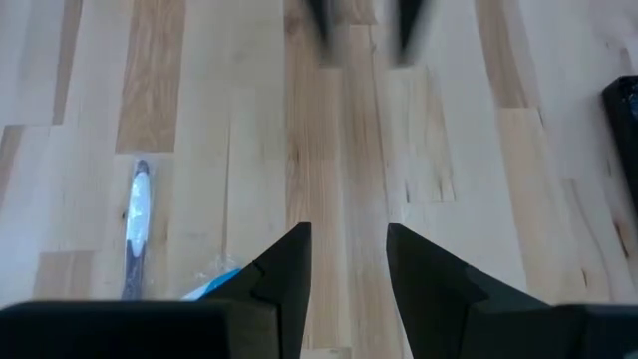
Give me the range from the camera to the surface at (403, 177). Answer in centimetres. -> Depth: 25.4 centimeters.
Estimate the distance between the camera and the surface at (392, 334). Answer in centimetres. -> It's 22.6 centimeters away.
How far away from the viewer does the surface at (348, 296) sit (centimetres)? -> 23.1 centimeters from the camera.
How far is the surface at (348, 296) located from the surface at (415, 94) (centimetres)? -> My estimate is 17.2 centimeters.
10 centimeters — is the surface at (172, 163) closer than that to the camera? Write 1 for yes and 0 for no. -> 0
